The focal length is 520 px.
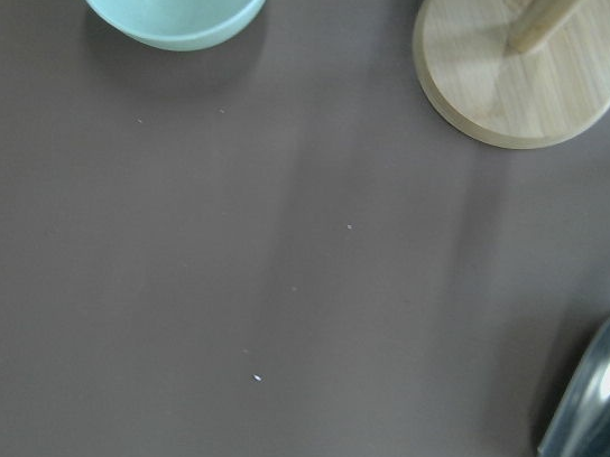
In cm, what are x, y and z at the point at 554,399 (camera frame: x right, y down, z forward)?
(17.0, 11.6, 35.4)

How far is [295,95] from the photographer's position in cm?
37.6

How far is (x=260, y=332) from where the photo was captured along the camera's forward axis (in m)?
0.36

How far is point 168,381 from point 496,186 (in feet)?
0.88

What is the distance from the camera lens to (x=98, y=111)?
0.38 m

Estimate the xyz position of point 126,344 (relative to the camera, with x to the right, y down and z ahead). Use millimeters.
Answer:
(-124, 81, 362)

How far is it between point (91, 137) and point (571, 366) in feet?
1.23

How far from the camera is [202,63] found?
37.8 centimetres

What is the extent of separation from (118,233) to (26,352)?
103 mm

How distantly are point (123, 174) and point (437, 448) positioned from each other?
11.45 inches

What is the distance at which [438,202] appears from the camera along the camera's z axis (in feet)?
1.21

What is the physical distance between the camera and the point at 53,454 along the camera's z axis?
356 millimetres

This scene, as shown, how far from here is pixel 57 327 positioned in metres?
0.36

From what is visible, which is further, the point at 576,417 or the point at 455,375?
the point at 455,375

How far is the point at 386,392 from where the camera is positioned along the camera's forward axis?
0.36 m

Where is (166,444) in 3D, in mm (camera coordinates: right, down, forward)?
(-95, 148, 357)

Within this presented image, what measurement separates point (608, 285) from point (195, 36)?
327 millimetres

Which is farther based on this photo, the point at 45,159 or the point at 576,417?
the point at 45,159

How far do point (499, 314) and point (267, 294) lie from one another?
162mm

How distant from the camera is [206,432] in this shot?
357 millimetres
